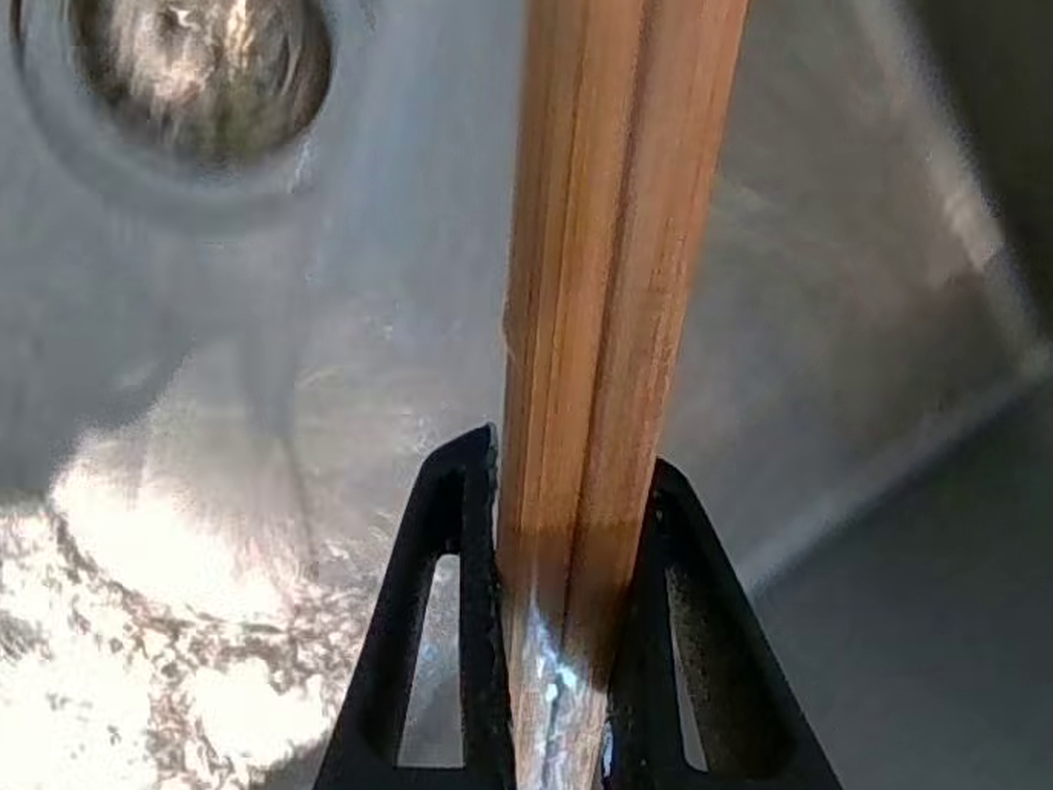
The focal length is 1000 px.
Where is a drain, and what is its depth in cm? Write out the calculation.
Position in the image: (183, 46)
Edge pixels: (75, 59), (330, 59)
Span in the image = 330 - 75 = 255 px
True span ≈ 7.8 cm
Distance = focal length × true span / span in the image = 1000 × 7.8 / 255 = 30.6 cm
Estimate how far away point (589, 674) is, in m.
0.113
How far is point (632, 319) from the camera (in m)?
0.088
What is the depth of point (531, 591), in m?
0.108
